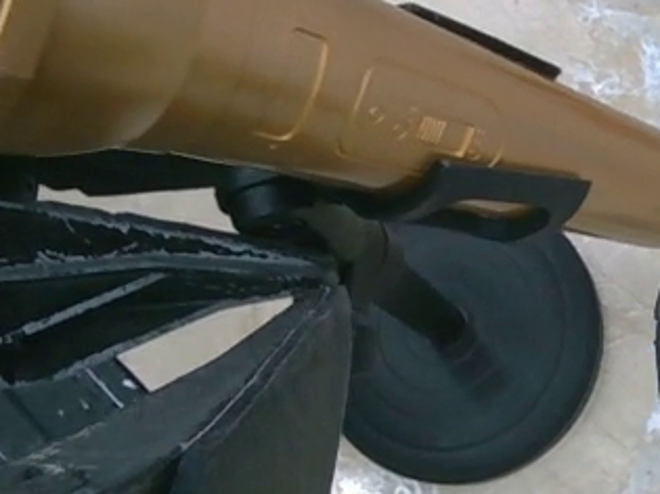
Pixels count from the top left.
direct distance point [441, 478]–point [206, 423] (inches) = 10.2
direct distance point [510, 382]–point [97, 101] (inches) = 9.5
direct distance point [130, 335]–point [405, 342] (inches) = 5.9
